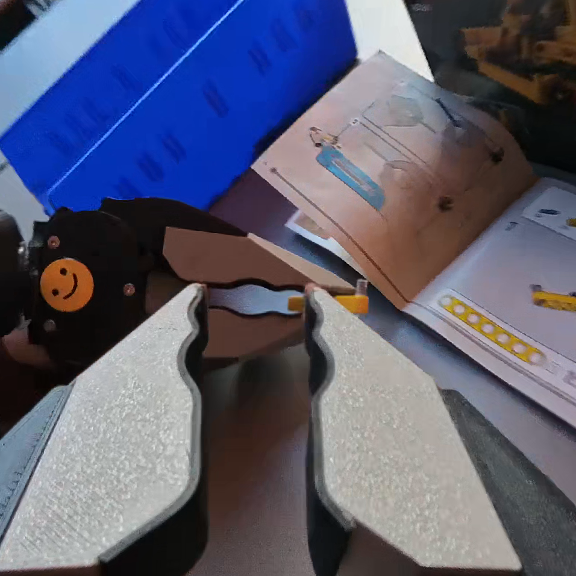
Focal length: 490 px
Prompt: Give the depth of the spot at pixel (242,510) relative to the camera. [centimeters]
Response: 23.0cm

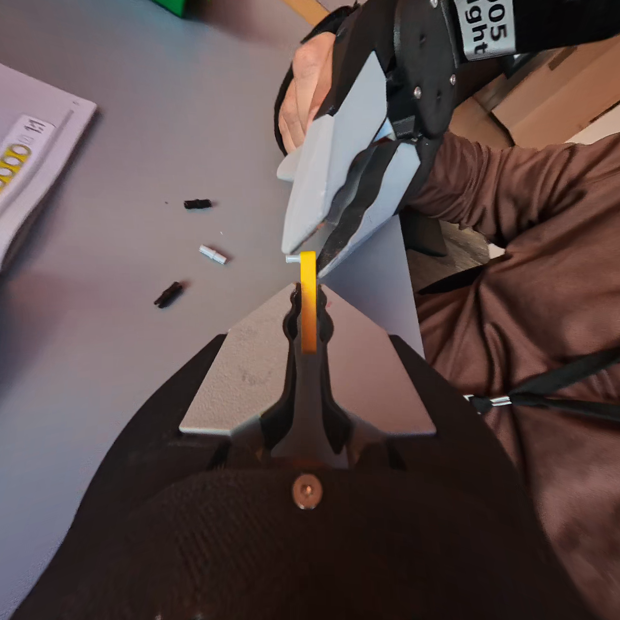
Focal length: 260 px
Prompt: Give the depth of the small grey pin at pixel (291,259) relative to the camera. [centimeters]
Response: 14.0cm

